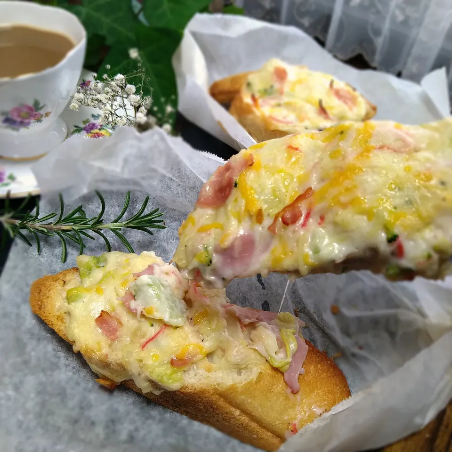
Q1. What's the length of the vector from the toasted baguette slice at pixel (230, 86) to the sliced ham at pixel (222, 182)? A rough figure will do.
A1. A string stretched from the toasted baguette slice at pixel (230, 86) to the sliced ham at pixel (222, 182) would measure 24 centimeters.

